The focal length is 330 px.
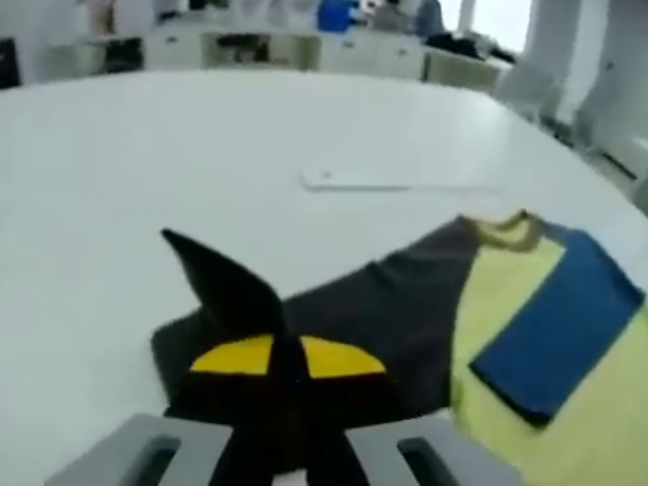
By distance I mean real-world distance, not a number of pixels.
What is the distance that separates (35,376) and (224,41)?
4.665m

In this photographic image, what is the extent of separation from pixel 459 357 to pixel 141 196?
341mm

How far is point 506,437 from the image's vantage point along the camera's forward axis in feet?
0.583

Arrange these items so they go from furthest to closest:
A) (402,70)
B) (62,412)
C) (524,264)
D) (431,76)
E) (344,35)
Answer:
(431,76) > (402,70) > (344,35) > (524,264) > (62,412)

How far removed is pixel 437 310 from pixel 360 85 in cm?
68.8

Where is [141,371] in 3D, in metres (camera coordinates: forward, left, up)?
(0.184, 0.115, -0.088)

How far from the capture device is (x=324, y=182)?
1.280 feet

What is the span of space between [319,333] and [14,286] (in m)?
0.263

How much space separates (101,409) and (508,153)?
2.303 ft

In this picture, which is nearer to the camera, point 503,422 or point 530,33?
point 503,422

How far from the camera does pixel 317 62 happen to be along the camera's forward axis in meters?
2.031

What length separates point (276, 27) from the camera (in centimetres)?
183.2

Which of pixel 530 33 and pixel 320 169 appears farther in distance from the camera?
pixel 530 33

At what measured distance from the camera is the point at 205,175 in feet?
1.221

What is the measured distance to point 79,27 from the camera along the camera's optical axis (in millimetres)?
1389

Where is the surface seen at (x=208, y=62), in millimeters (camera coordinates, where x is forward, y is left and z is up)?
(2003, 791, 1255)

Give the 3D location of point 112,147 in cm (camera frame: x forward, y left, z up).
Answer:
(39.7, 30.1, 13.0)

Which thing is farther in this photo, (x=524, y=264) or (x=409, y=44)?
(x=409, y=44)

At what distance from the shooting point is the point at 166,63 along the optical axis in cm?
171.7

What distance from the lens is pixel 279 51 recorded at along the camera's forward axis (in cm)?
391.1

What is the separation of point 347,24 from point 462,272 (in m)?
2.266

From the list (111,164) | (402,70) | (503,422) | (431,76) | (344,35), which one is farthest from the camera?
(431,76)

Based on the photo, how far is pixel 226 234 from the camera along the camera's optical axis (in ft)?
0.990
